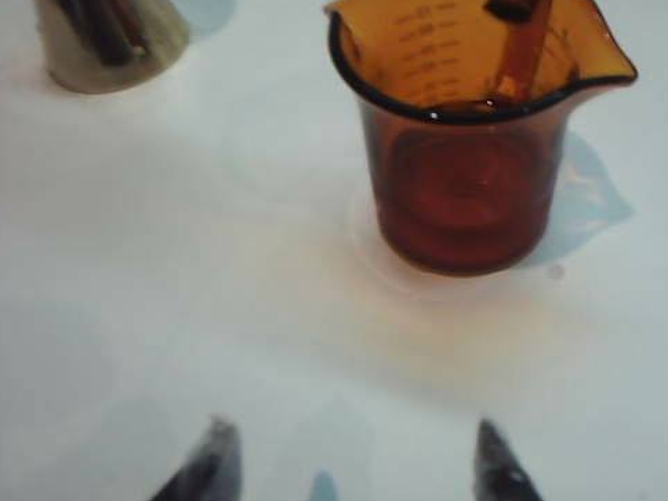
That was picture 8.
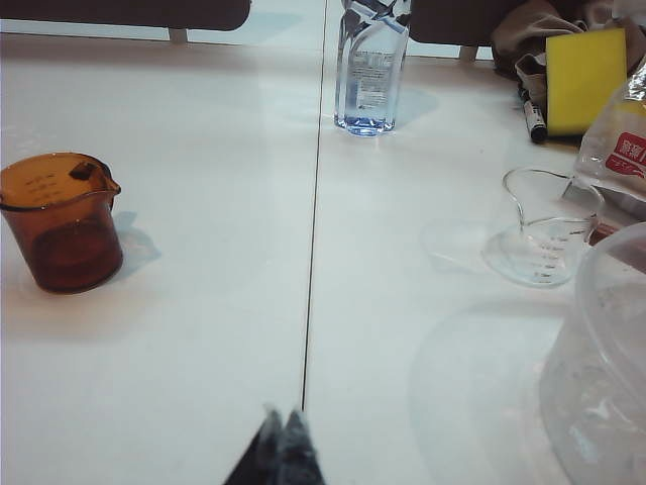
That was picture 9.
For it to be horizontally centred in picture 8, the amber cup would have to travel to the left.
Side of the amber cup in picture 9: left.
